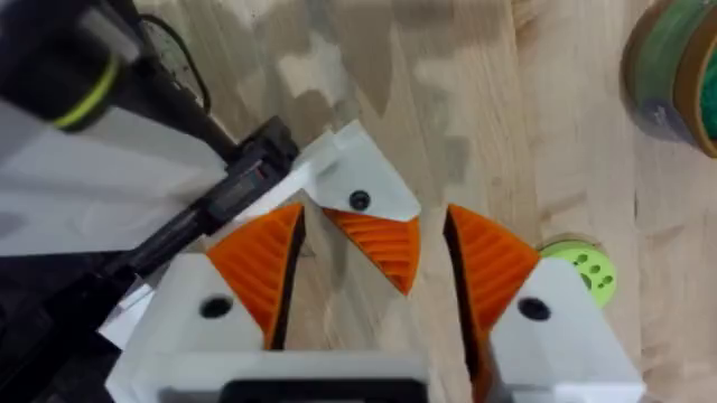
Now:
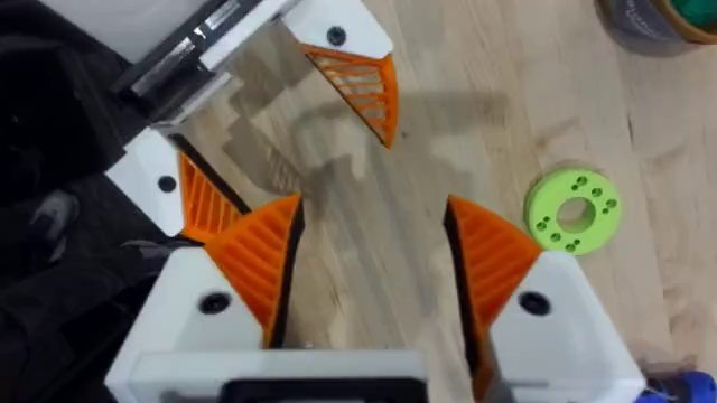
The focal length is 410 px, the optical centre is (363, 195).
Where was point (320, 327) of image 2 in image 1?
hidden
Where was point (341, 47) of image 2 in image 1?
[364, 211]
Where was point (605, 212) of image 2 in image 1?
[600, 286]
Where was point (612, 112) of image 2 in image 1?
[620, 190]
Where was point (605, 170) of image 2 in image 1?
[605, 243]
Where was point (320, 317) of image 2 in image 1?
hidden
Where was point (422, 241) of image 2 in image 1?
[418, 299]
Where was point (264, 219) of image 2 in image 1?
on the gripper
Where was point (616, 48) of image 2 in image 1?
[635, 129]
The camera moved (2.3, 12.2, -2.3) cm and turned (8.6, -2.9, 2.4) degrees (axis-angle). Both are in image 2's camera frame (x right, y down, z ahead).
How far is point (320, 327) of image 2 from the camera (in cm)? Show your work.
Same point in image 1: hidden, so can't triangulate
Depth by eye ≈ 46.2 cm
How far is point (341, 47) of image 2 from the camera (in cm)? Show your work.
Same point in image 1: (364, 211)
Lens distortion: small
Without the rotation = (364, 211) rotated by (-8.6, 2.9, -2.4) degrees = (387, 273)
Shift in y = 273 − 47 = 226 px
Pixels from centre = 273 − 195 = 78 px
Depth = (focal length × move down − pixels from centre × move ahead) / shift = (410 × 12.2 − 78 × (-2.3)) / 226 = (5002 − (-179.4)) / 226 = 5181.4 / 226 = 22.9 cm
